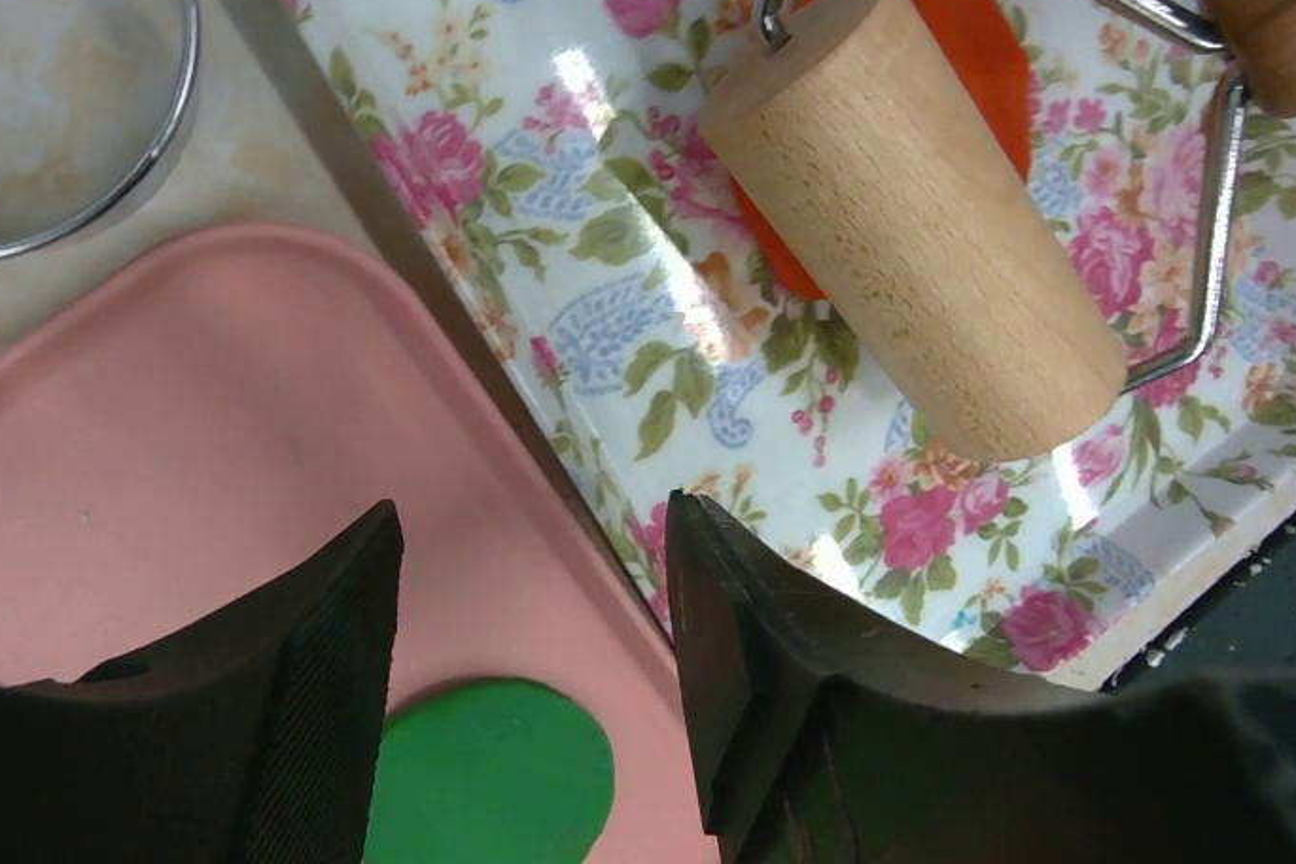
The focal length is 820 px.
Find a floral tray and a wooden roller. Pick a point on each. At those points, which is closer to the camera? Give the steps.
Floral tray: pixel (523, 69), depth ≈ 16.1 cm
Wooden roller: pixel (840, 121), depth ≈ 13.7 cm
Compare the depths: 13.7 < 16.1
Closer: wooden roller
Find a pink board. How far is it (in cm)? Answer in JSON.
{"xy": [245, 396], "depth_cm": 15.7}
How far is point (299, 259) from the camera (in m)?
0.152
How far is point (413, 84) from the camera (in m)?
0.156
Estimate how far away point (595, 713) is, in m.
0.196
